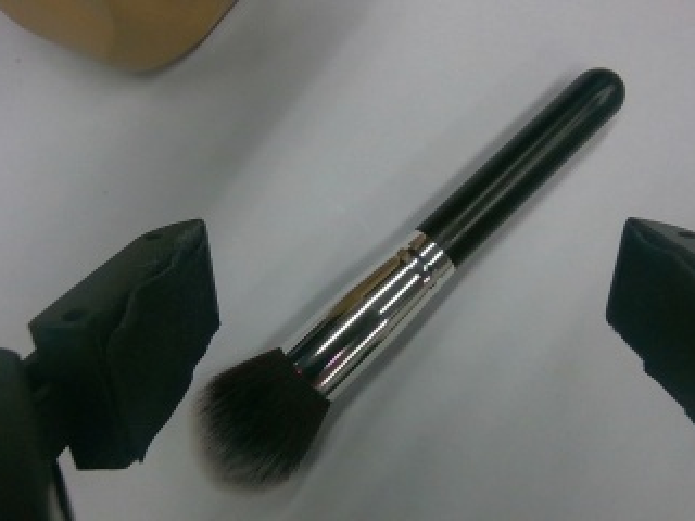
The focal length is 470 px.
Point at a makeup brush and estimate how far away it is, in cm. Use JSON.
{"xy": [266, 400], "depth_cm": 11.9}
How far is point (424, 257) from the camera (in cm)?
13.2
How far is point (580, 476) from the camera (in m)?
0.147
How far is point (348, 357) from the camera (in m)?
0.127
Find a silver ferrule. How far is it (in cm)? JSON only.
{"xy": [352, 331], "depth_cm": 12.7}
